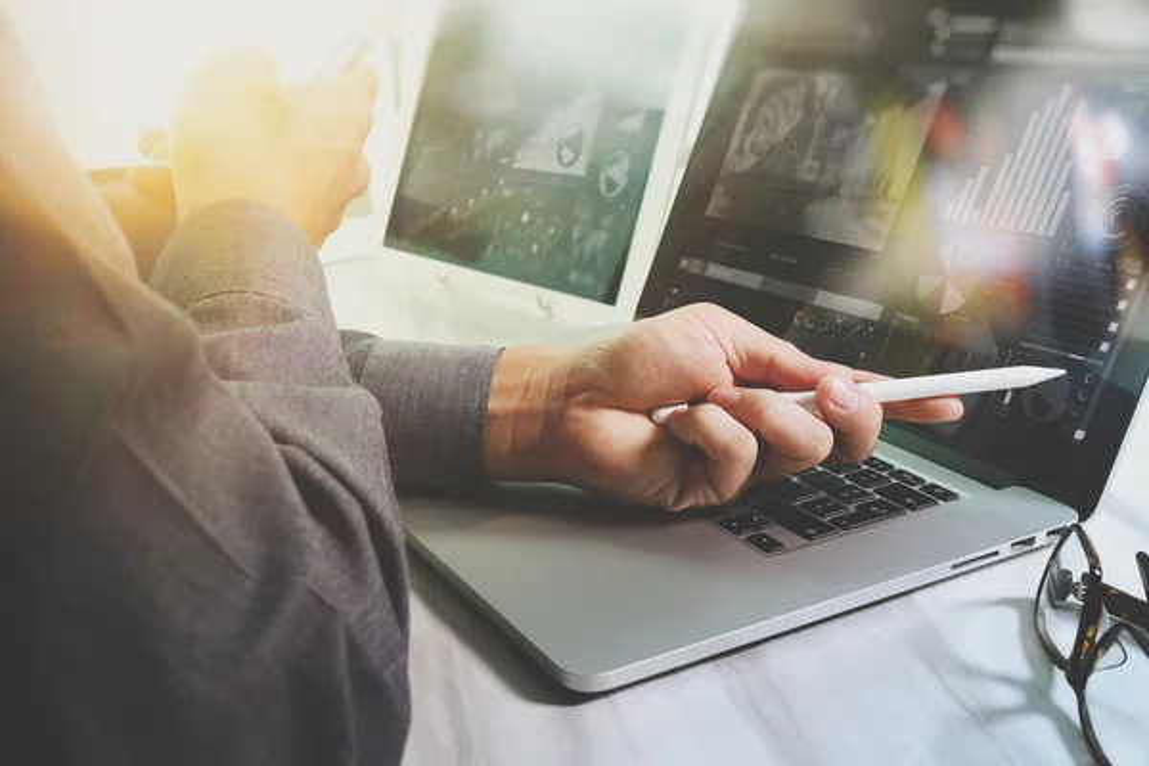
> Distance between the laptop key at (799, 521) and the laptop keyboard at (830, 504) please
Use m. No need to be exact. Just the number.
0.02
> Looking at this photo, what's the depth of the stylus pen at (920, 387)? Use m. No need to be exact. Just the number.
0.55
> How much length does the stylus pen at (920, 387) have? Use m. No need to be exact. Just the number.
0.17
